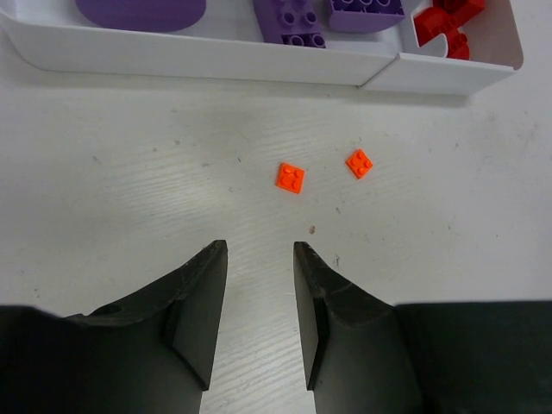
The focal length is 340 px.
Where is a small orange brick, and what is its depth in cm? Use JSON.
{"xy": [359, 163], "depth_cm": 23.9}
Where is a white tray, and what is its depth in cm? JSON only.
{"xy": [222, 47], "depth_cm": 17.5}
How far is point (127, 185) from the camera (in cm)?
17.9
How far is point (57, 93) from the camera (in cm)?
17.3
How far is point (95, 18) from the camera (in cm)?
17.1
